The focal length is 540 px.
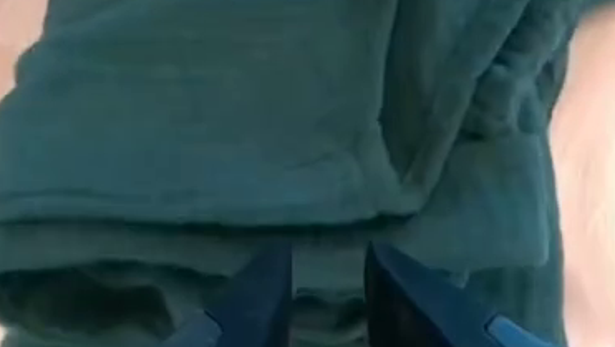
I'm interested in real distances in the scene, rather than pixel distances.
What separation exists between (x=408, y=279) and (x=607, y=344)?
0.453 feet

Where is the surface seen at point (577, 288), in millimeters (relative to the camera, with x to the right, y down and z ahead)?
(92, 39, 191)

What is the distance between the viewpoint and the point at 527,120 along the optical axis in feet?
0.516

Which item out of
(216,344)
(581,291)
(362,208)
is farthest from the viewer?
(581,291)

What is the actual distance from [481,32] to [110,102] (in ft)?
0.345

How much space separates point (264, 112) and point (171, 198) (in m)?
0.035

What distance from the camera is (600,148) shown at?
201 mm

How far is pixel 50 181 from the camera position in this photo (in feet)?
0.437

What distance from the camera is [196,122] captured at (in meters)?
0.146

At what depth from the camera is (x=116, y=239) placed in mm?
133

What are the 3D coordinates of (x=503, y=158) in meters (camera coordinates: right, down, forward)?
(0.053, -0.004, 0.152)

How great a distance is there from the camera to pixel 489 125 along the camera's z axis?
0.502 feet

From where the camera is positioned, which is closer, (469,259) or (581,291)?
(469,259)

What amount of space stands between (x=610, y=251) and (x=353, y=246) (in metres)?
0.106

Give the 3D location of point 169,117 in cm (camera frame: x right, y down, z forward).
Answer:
(-3.8, -1.6, 14.6)

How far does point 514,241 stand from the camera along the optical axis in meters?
0.146

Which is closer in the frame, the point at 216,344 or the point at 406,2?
the point at 216,344

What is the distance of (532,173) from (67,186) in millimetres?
125

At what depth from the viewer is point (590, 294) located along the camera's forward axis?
0.625 ft

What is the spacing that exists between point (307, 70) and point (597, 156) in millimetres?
115

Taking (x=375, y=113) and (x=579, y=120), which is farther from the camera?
(x=579, y=120)

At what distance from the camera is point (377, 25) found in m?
0.158

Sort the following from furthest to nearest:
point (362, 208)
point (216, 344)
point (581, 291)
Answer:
point (581, 291) → point (362, 208) → point (216, 344)
